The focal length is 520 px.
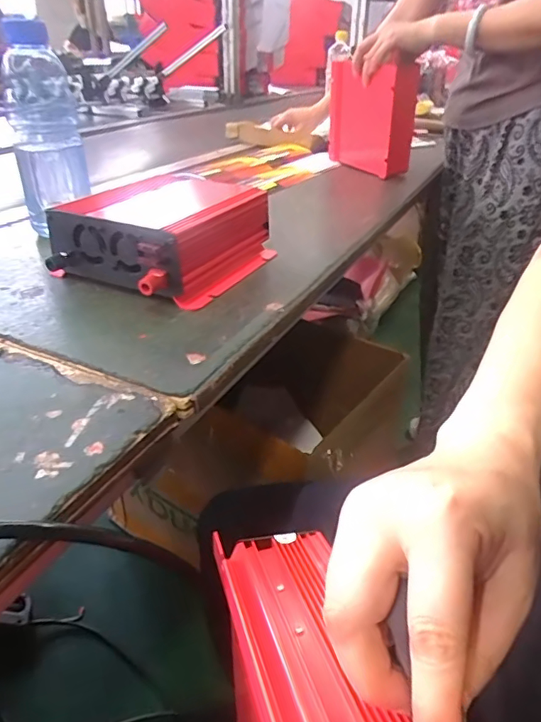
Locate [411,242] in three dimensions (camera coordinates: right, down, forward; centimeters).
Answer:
(39.6, -33.2, 146.6)

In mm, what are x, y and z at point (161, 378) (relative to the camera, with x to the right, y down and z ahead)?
(-74, 12, 354)

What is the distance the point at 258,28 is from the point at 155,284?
168.7 centimetres

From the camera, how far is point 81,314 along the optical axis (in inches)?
17.04

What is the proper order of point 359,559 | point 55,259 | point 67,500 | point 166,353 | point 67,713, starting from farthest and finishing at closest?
point 67,713 > point 55,259 > point 166,353 > point 67,500 > point 359,559

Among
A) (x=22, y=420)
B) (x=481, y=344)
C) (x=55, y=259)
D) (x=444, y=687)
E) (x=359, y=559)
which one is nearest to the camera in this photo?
(x=444, y=687)

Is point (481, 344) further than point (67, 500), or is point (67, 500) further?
point (481, 344)

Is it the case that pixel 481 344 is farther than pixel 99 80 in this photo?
No

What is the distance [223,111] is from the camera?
1605 millimetres

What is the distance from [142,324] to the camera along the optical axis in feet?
1.362

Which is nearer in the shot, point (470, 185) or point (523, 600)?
point (523, 600)

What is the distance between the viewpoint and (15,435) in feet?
0.979

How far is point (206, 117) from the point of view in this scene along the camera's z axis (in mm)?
1456

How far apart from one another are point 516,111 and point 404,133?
0.551 feet

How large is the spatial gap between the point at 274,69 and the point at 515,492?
2128 mm

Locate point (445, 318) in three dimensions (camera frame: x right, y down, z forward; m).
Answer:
(0.328, -0.079, 0.978)

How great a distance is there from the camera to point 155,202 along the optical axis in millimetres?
537

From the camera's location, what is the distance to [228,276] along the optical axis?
49.9 cm

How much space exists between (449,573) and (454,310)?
2.751 ft

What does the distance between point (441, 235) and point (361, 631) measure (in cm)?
94.9

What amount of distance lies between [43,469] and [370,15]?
1.512 m

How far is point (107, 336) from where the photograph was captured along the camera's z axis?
39.9 cm

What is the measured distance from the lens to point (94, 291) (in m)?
0.463
